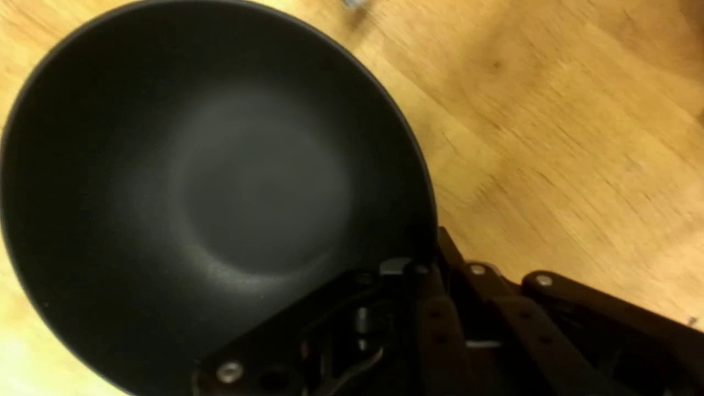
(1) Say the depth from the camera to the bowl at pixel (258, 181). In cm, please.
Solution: Somewhere near 19.3 centimetres.
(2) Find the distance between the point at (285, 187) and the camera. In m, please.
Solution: It's 0.193 metres away.
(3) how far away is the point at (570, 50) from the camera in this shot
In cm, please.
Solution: The point at (570, 50) sits about 19.9 centimetres away.
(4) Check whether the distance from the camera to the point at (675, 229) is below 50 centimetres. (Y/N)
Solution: Y
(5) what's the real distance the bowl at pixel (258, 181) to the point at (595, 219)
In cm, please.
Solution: approx 18.0 centimetres
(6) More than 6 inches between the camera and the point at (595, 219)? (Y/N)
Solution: Y
